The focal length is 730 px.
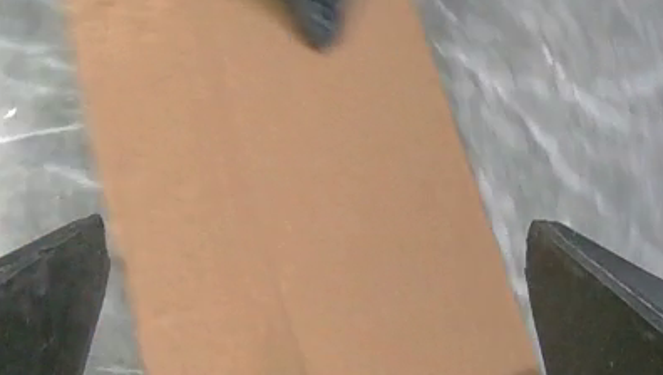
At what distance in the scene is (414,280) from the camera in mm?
264

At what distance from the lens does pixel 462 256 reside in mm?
276

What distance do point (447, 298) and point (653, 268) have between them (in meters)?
0.153

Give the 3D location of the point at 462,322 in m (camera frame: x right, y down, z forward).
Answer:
(0.048, 0.049, 0.268)

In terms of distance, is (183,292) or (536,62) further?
(536,62)

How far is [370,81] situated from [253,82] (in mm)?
49

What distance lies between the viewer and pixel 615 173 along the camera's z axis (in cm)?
37.3

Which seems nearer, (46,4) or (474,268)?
(474,268)

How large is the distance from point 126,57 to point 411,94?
4.35 inches

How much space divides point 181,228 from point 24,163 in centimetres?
13.7

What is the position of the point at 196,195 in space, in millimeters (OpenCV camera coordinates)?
(-44, 2, 240)

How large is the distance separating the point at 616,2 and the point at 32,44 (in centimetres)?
30.9

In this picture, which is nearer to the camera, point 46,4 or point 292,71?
point 292,71

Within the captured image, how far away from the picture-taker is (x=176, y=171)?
239mm

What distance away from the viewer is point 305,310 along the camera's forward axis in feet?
0.797

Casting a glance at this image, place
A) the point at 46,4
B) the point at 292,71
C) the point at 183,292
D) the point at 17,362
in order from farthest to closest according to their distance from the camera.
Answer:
the point at 46,4, the point at 292,71, the point at 183,292, the point at 17,362

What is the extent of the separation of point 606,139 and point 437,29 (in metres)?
0.106

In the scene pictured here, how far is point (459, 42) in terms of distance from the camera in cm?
37.8

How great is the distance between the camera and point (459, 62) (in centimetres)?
37.5

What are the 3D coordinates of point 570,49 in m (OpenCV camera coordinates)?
(0.129, -0.075, 0.386)

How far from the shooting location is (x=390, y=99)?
0.283 meters

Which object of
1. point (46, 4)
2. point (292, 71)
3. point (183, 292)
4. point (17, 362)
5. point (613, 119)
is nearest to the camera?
point (17, 362)

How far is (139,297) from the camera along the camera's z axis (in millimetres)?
225
